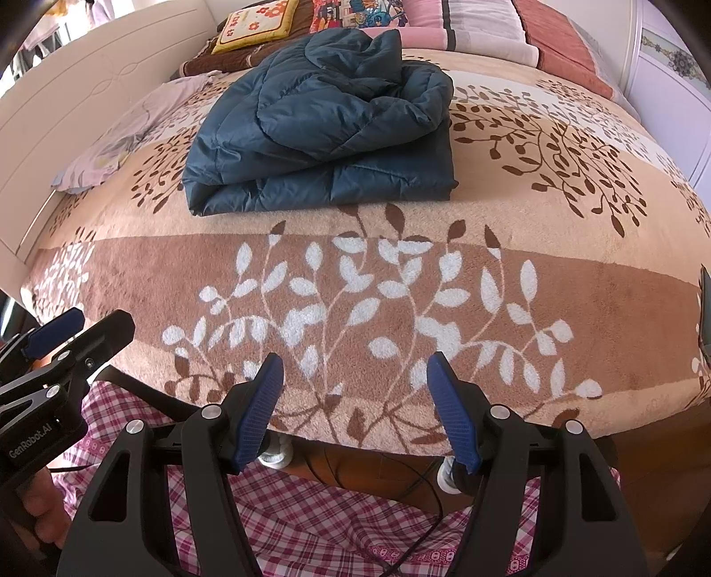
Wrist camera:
What distance separates the surface at column 539, row 372 from the camera? Give it in cm. Roughly is fine. Use a full sentence.
Answer:
The surface at column 539, row 372 has a depth from the camera of 17 cm.
How far does the surface at column 403, row 464 lie from the point of view of this shot? Give it in cm. Roughly is fine. Use a full sentence.
Answer:
The range from the camera to the surface at column 403, row 464 is 55 cm.
Could you estimate how far the surface at column 457, row 312 is from the camera? Give it in cm. Roughly is fine. Use a full sentence.
Answer:
The picture puts the surface at column 457, row 312 at a depth of 20 cm.
Kindly provide the distance between the surface at column 403, row 464 and the surface at column 197, row 258. Give it in cm. Roughly is fine. Use a full sentence.
Answer:
Taking depth into account, the surface at column 403, row 464 and the surface at column 197, row 258 are 60 cm apart.
Assess if the surface at column 524, row 168 is at a larger distance from the camera than the surface at column 286, row 515.
Answer:
yes
For the log: distance between the surface at column 539, row 372 and the surface at column 507, row 147? Give it in cm. Roughly is fine. Use a full sentence.
Answer:
The straight-line distance between the surface at column 539, row 372 and the surface at column 507, row 147 is 29 cm.
Let me know the depth of the surface at column 507, row 147. Give it in cm. Roughly is fine. Use a full sentence.
Answer:
The depth of the surface at column 507, row 147 is 29 cm.
